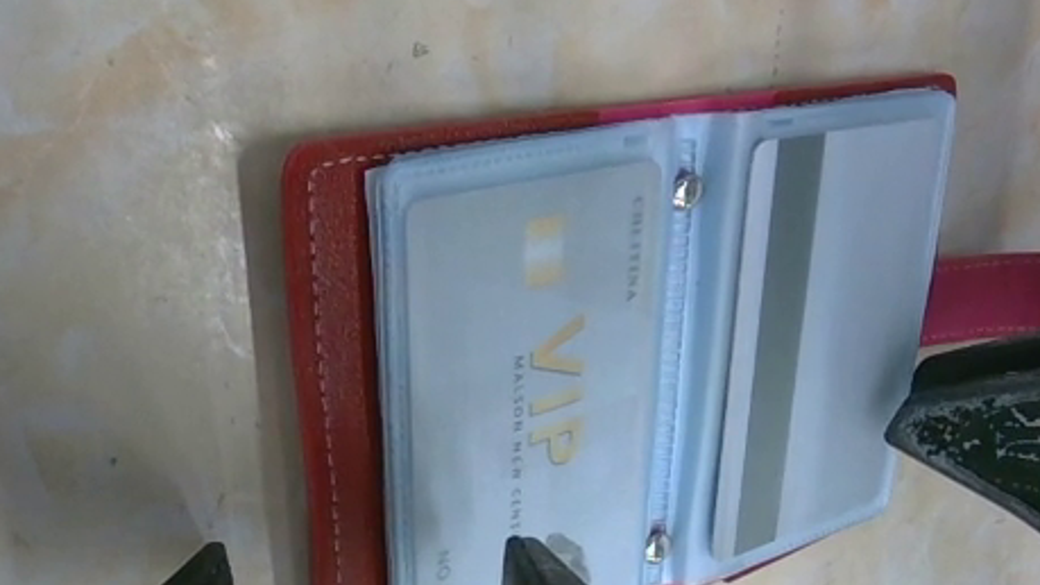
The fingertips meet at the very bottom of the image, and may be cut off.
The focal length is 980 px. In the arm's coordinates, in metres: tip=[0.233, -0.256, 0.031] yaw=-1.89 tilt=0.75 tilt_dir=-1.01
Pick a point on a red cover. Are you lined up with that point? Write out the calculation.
Red cover: pixel (995, 293)
Spot straight below the gripper: (340, 538)
Gap right in the picture ≈ 0.176 m
Gap up in the picture ≈ 0.025 m
Picture right, in the arm's axes = (cos(yaw), sin(yaw)) = (cos(-1.89), sin(-1.89)) = (-0.314, -0.949)
Picture up, in the arm's axes = (-sin(yaw), cos(yaw)) = (0.949, -0.314)
Move = gap right × picture right + gap up × picture up = 0.176 × (-0.314, -0.949) + 0.025 × (0.949, -0.314) = (-0.032, -0.175) m
New position = tip + move = (0.233, -0.256) + (-0.032, -0.175) = (0.201, -0.431) m
Length of the move = √((-0.032)² + (-0.175)²) = 0.178 m
Lined up (within 0.02 m)? 0.178 ≥ 0.02, so no
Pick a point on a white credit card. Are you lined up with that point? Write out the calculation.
White credit card: pixel (535, 255)
Spot straight below the gripper: (340, 538)
Gap right in the picture ≈ 0.031 m
Gap up in the picture ≈ 0.044 m
Picture right, in the arm's axes = (cos(yaw), sin(yaw)) = (cos(-1.89), sin(-1.89)) = (-0.314, -0.949)
Picture up, in the arm's axes = (-sin(yaw), cos(yaw)) = (0.949, -0.314)
Move = gap right × picture right + gap up × picture up = 0.031 × (-0.314, -0.949) + 0.044 × (0.949, -0.314) = (0.032, -0.043) m
New position = tip + move = (0.233, -0.256) + (0.032, -0.043) = (0.265, -0.299) m
Length of the move = √(0.032² + (-0.043)²) = 0.054 m
Lined up (within 0.02 m)? 0.054 ≥ 0.02, so no
